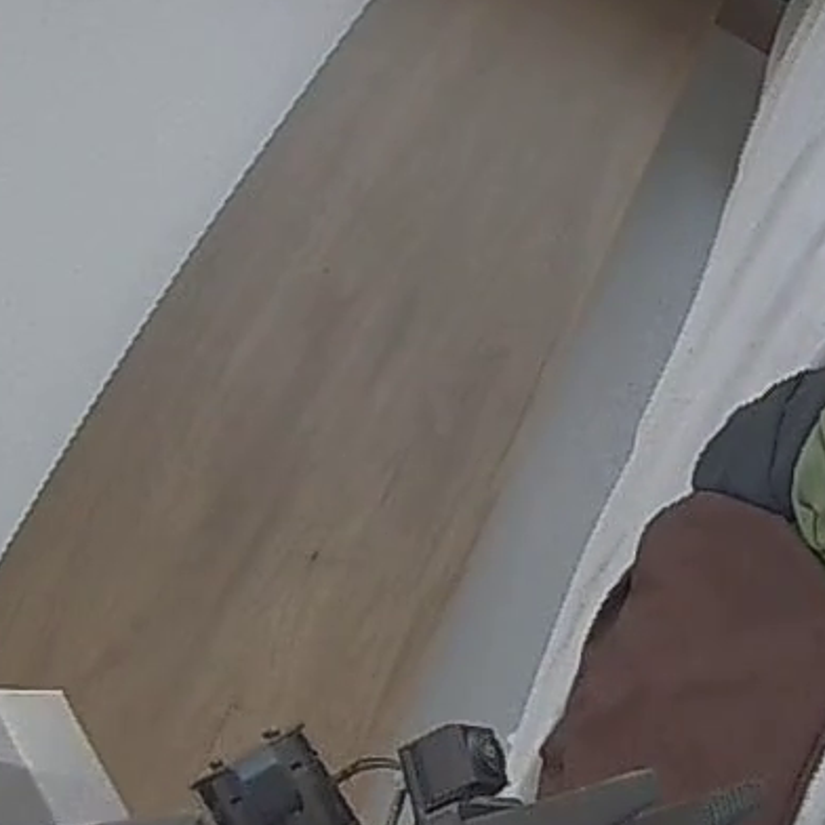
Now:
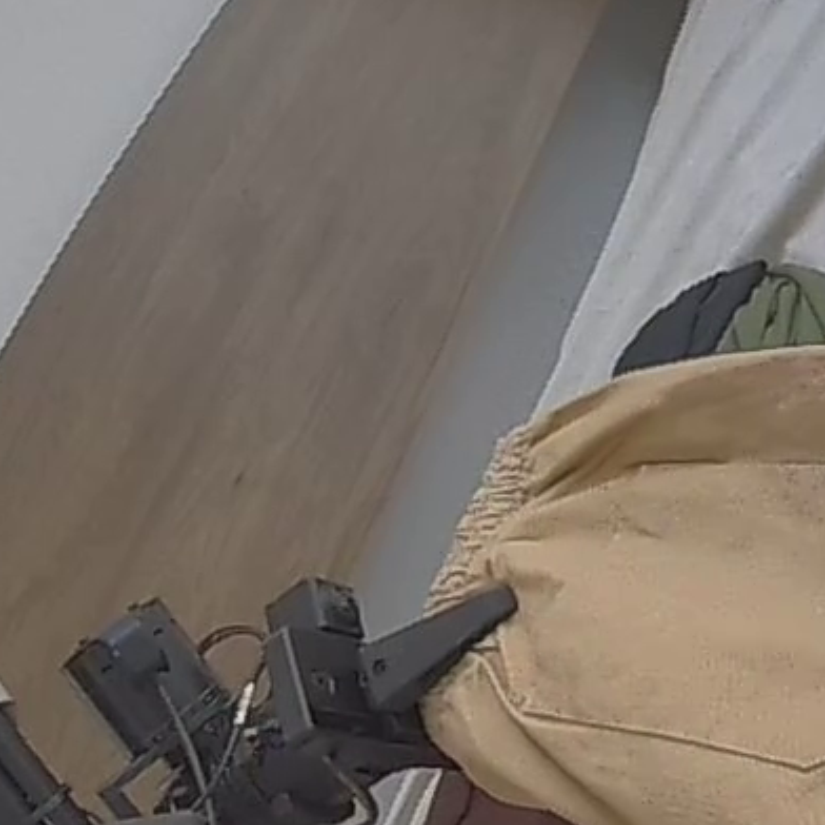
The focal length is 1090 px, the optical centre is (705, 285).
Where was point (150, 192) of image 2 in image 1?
[233, 270]
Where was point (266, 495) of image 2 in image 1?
[341, 573]
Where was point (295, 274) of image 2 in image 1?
[374, 355]
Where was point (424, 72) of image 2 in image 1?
[503, 156]
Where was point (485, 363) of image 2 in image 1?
[559, 446]
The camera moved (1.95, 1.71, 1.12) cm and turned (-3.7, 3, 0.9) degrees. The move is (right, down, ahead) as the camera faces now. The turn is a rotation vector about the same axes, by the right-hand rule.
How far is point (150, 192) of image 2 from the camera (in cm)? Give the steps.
In image 1: (233, 270)
Lens distortion: too large to triangulate
Depth: about 101.4 cm
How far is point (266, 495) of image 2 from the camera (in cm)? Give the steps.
In image 1: (341, 573)
Lens distortion: too large to triangulate
Depth: about 96.0 cm
